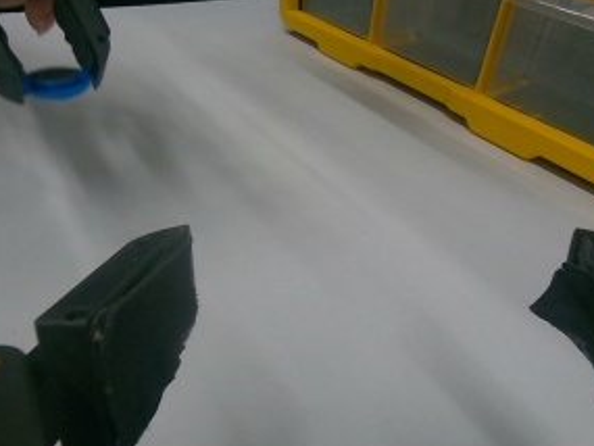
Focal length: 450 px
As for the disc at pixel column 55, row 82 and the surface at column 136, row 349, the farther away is the disc at pixel column 55, row 82.
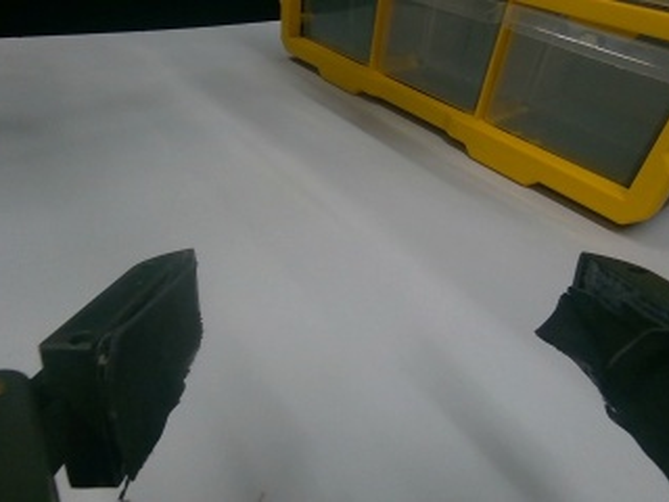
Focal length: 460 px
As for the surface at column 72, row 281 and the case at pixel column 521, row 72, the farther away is the case at pixel column 521, row 72.
